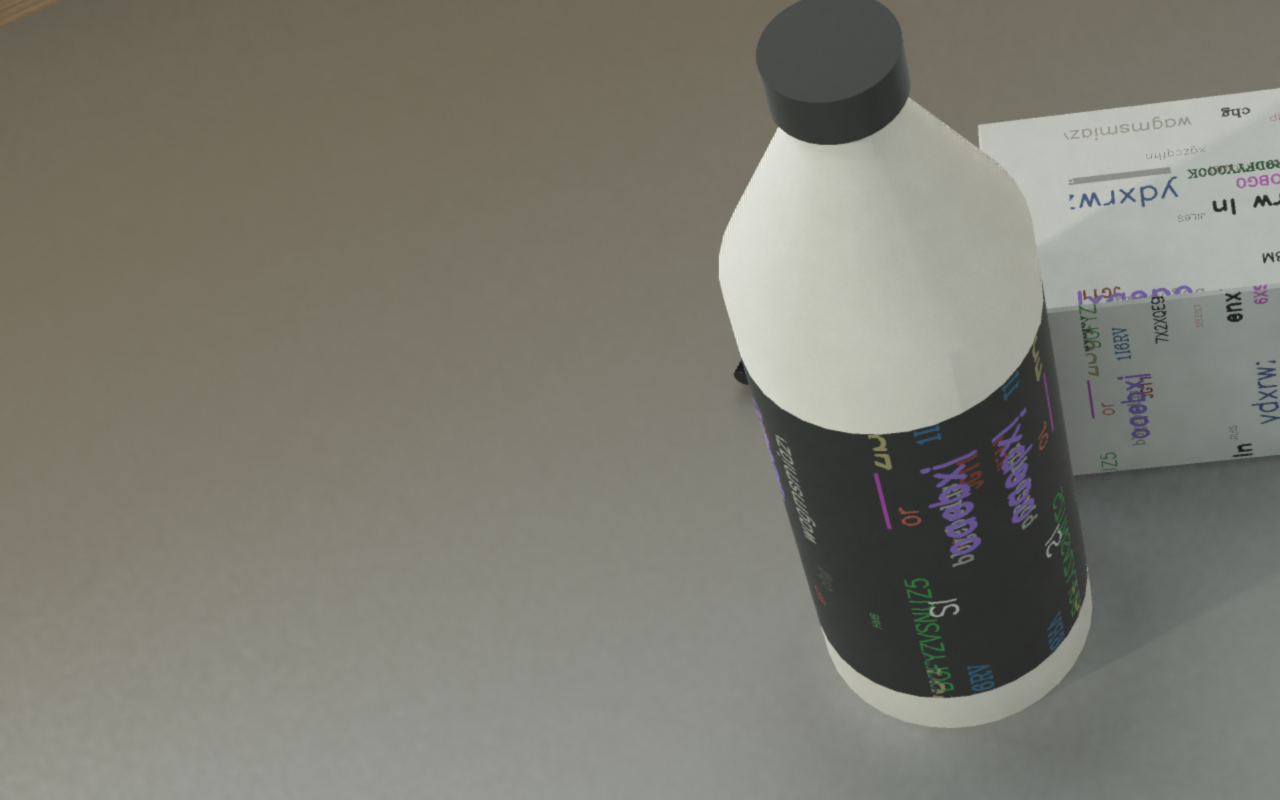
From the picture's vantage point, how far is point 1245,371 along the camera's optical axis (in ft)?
2.47

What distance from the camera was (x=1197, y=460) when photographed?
30.82 inches

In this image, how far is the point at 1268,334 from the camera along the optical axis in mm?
739

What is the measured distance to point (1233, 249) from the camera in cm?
73.3

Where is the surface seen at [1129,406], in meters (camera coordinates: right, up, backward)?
(0.125, -0.002, -0.764)

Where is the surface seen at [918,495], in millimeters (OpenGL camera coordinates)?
(63, -21, -670)

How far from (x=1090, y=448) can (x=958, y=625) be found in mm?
87

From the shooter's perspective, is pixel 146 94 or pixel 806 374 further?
pixel 146 94

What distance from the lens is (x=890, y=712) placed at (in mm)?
757

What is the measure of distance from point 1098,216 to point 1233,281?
40 mm

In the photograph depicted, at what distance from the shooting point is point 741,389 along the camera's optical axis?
83.0 cm

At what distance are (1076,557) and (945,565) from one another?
5.4cm

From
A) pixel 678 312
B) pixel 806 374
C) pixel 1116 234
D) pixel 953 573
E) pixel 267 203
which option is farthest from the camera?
pixel 267 203

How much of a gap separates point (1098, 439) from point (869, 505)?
121mm

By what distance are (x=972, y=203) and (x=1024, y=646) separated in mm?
145

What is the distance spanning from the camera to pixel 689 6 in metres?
0.92

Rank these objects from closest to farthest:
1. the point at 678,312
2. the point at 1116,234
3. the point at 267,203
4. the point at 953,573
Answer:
the point at 953,573
the point at 1116,234
the point at 678,312
the point at 267,203

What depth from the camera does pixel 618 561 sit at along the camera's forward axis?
2.639ft

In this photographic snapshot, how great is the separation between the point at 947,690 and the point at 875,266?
0.506ft

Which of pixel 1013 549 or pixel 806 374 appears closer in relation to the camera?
pixel 806 374

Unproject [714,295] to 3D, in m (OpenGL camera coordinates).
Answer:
(0.021, 0.030, -0.852)

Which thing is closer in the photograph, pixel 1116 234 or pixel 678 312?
pixel 1116 234

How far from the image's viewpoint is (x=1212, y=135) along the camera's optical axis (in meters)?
0.76
